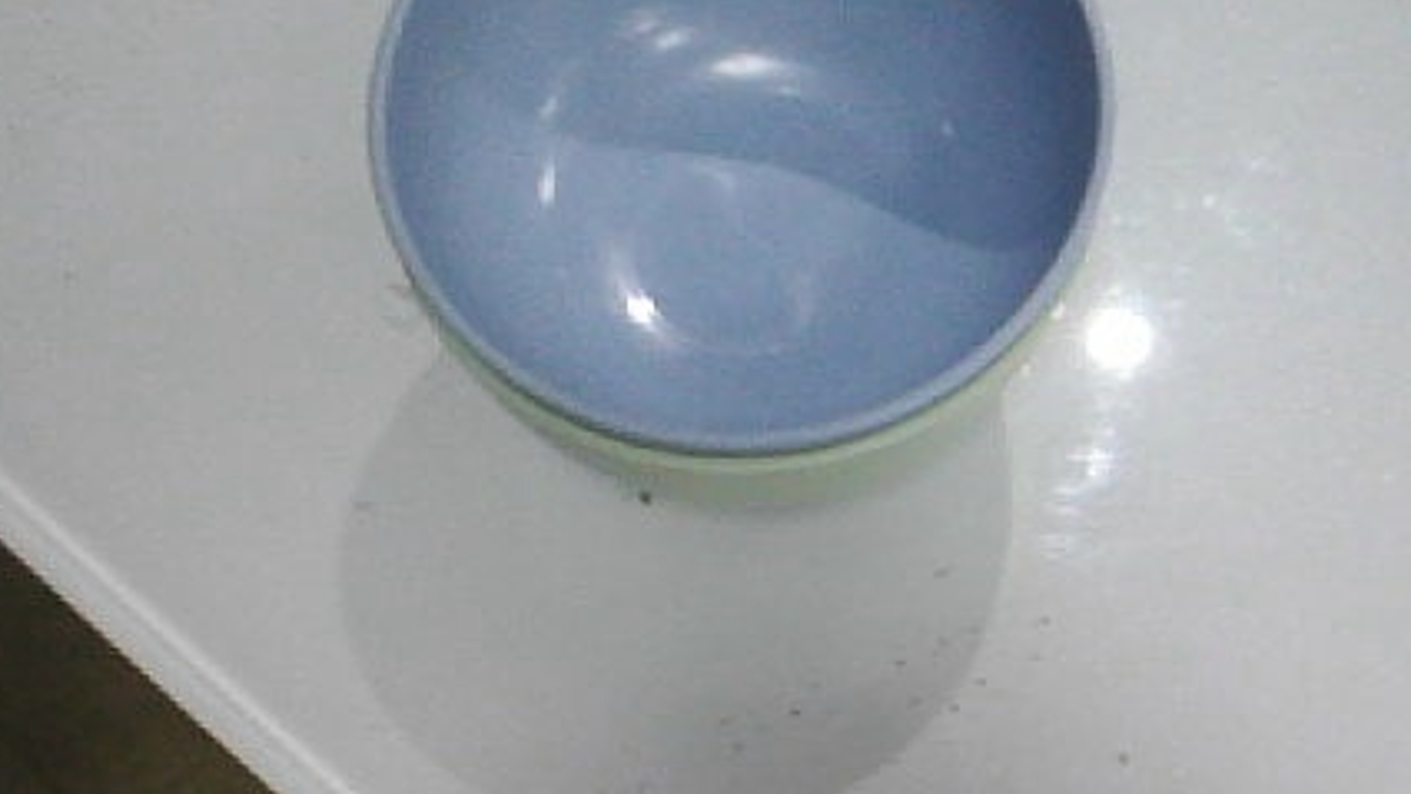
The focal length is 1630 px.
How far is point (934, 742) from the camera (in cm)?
32.6
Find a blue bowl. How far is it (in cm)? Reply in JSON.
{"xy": [738, 84], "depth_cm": 35.2}
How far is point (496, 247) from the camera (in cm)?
32.3
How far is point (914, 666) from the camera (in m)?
0.332
